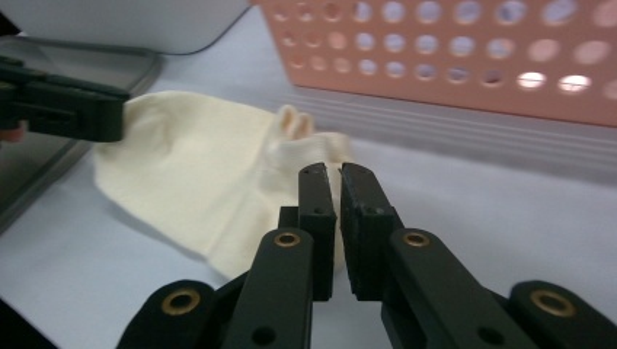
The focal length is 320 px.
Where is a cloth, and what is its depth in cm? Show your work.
Pixel: (198, 172)
Endpoints: (175, 240), (260, 110)
Apparent span = √((260 - 175)² + (240 - 110)²) = 155 px
Physical span ≈ 8.1 cm
Distance = focal length · physical span / apparent span = 320 · 8.1 / 155 = 16.7 cm
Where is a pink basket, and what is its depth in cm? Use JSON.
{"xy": [512, 57], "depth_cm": 13.1}
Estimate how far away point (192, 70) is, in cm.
25.8
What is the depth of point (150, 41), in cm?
27.3
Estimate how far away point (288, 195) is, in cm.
13.1
